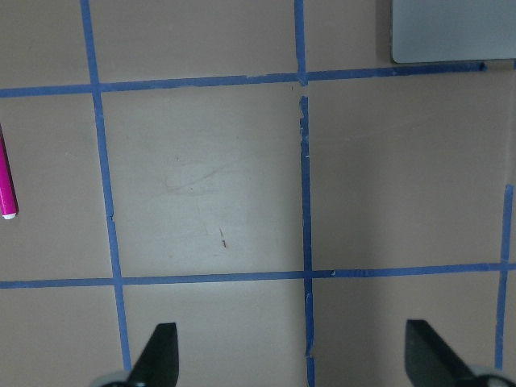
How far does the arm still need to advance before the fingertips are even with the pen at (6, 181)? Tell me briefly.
11.6 inches in the pointing direction.
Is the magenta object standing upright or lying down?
It is lying down flat on the surface.
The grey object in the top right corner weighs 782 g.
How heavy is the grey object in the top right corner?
782 g
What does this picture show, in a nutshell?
It shows a mostly bare greyish surface crossed by blue lines, with a magenta stick and a grey object partly visible at the edges and dark gripper parts at the bottom.
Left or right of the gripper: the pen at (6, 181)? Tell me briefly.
That's left.
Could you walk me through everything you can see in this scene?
A flat greyish surface is divided into large rectangles by blue lines. A slim magenta stick-like object pokes in at the left edge, and part of a smooth grey object with a rounded corner sits at the top right. Two dark shapes, probably the gripper's fingers, show at the bottom edge.
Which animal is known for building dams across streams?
Beavers are known for building dams across streams.
